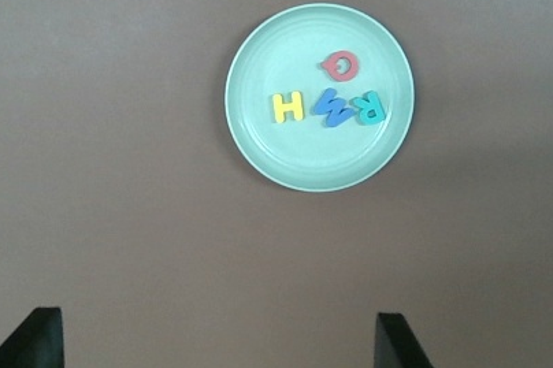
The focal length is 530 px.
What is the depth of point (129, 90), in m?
0.586
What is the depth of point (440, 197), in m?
0.603
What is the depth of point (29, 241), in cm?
61.5
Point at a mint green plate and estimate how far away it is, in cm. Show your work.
Position in the image: (311, 156)
Edge pixels: (225, 97), (414, 97)
Apparent size = 414 - 225 = 189 px
True size ≈ 20.0 cm
Distance = focal length · true size / apparent size = 530 · 20.0 / 189 = 56.1 cm
